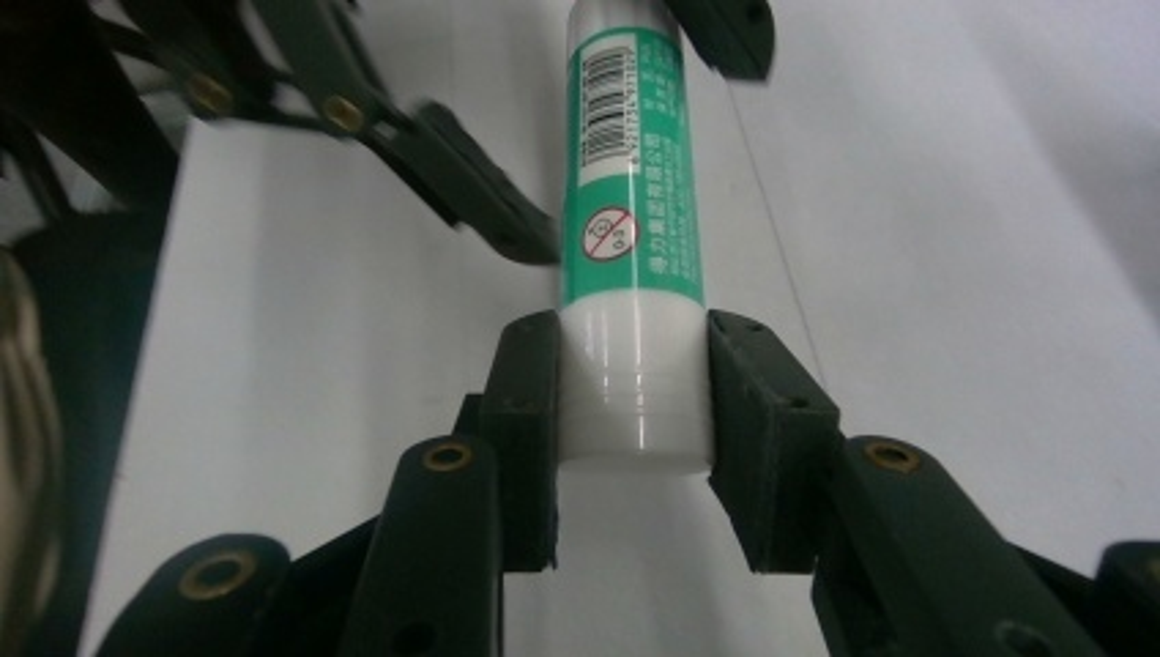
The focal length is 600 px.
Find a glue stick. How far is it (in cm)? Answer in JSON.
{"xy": [633, 359], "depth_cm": 7.8}
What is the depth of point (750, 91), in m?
0.19
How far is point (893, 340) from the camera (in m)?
0.15
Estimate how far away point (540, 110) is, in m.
0.20
